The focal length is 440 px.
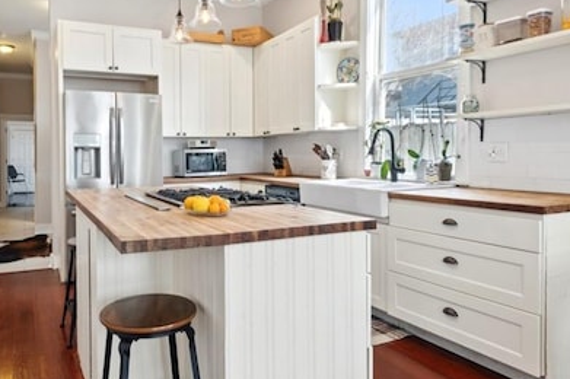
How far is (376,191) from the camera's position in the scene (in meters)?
2.93

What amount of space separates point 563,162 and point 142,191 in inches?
94.2

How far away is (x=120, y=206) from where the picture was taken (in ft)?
6.58

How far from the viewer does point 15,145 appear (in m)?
9.15

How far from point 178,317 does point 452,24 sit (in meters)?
2.82

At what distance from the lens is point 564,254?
2.27 m

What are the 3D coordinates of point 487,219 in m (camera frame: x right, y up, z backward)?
(0.98, -0.14, -2.37)

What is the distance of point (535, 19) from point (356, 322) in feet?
6.55

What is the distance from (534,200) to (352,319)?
1220 millimetres

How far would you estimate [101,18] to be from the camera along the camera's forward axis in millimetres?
4273

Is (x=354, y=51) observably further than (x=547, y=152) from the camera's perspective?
Yes

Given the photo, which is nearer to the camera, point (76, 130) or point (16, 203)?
point (76, 130)

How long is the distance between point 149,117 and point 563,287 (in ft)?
10.7

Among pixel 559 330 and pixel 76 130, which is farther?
pixel 76 130

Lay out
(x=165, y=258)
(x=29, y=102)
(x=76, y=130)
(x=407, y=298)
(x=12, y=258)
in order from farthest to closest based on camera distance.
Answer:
(x=29, y=102) > (x=12, y=258) > (x=76, y=130) > (x=407, y=298) > (x=165, y=258)

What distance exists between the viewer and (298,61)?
4.19 metres

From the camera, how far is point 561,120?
2.65m

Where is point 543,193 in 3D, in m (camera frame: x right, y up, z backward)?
(1.40, -0.01, -2.70)

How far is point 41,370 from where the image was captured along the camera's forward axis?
7.46ft

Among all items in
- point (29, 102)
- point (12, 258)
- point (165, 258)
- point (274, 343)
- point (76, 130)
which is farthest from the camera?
point (29, 102)

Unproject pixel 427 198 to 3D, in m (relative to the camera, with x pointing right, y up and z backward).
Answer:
(0.78, -0.04, -2.62)

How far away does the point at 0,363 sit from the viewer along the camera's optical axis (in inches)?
91.2

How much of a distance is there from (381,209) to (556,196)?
2.91 ft
